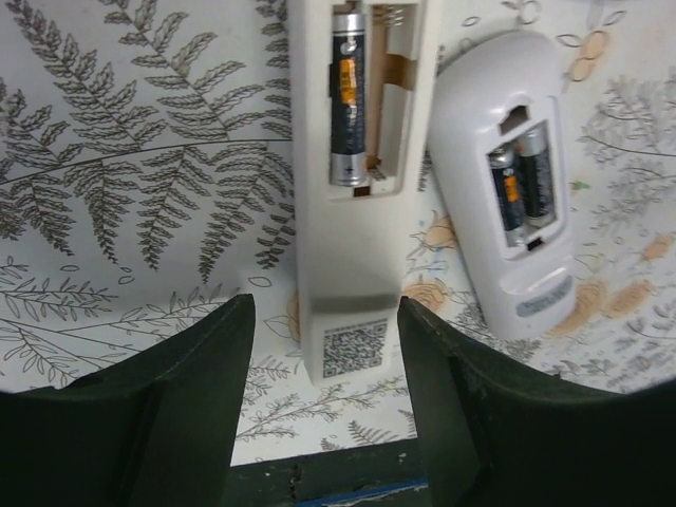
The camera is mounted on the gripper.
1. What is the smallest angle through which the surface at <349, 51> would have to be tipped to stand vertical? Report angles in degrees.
83°
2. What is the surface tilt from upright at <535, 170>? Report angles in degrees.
89°
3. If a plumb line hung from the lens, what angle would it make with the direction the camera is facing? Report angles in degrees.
40°
